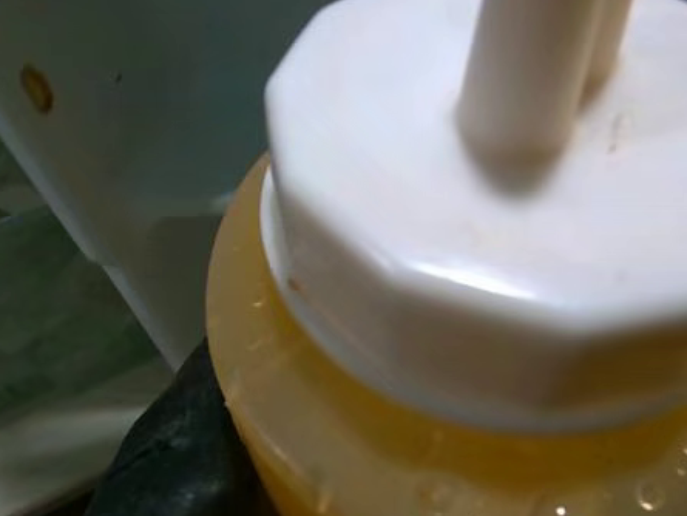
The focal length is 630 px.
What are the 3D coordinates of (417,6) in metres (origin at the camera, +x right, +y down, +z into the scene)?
(0.007, -0.025, 0.061)

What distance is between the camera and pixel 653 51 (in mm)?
58

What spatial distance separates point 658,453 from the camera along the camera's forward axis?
0.176 ft

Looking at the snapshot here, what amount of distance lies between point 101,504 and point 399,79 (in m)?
0.048

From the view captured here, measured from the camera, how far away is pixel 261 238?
0.062 metres

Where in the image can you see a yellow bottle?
[519,405]

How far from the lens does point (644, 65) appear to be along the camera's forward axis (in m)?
0.057

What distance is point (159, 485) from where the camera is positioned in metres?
0.058

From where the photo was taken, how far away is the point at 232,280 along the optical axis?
6.4 centimetres

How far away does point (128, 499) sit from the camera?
58 mm

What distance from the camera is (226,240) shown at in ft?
0.218

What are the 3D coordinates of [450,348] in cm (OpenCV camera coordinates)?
(0.9, 0.8, 5.1)

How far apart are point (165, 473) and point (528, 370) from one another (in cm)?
3.5
